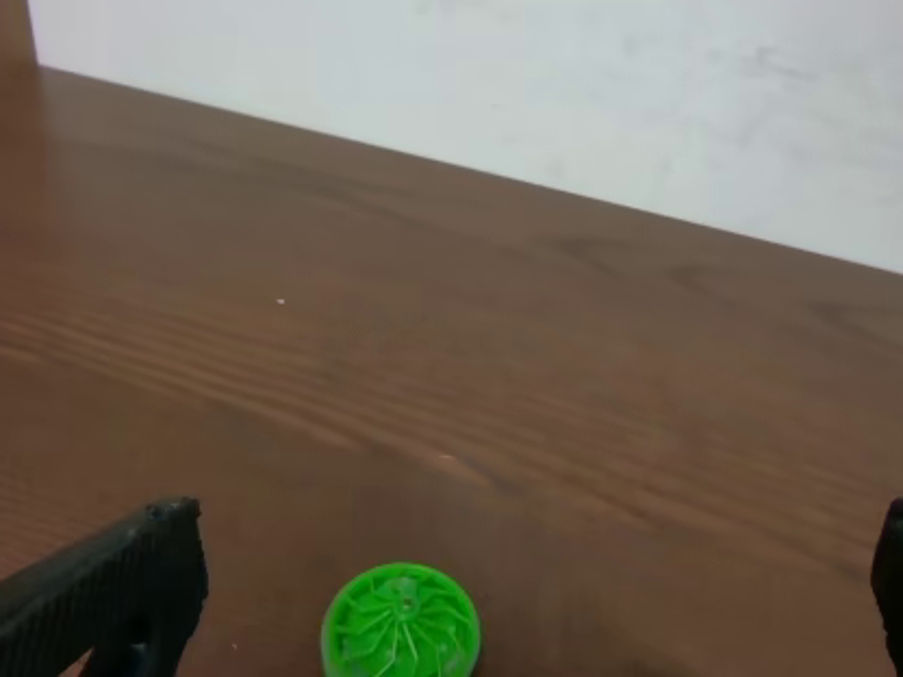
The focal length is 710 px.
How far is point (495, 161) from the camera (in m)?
0.608
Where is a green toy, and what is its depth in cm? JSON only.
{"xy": [402, 630], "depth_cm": 22.6}
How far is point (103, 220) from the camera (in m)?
0.445
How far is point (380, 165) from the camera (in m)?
0.595
